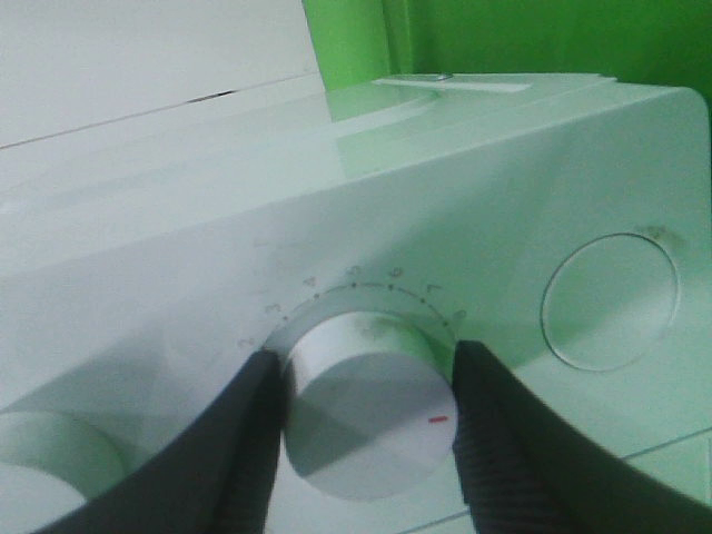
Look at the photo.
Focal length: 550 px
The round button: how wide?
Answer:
3.4 cm
